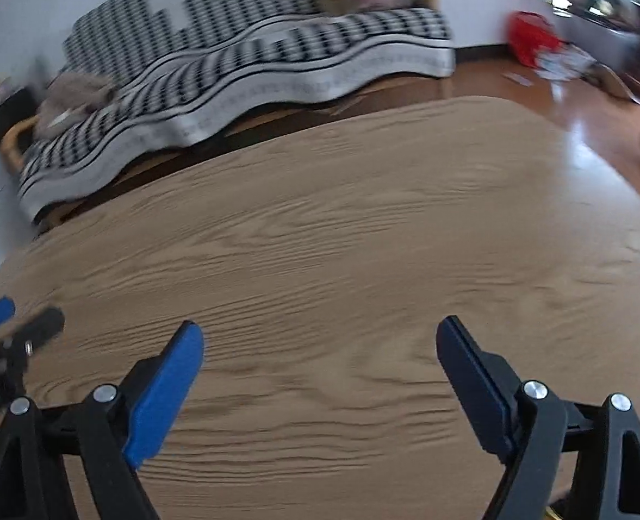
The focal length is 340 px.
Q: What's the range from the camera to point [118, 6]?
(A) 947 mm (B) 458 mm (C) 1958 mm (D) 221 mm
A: (A)
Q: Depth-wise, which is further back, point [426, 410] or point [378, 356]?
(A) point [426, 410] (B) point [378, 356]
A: (B)
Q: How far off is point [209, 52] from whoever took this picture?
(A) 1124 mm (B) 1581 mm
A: (A)
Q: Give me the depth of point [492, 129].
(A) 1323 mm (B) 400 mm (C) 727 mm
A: (B)
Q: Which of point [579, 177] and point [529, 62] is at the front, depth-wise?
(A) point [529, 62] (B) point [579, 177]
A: (B)
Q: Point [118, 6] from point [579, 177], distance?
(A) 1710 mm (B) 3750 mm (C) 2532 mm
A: (A)
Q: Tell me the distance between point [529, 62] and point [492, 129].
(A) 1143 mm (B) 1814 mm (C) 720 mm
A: (B)
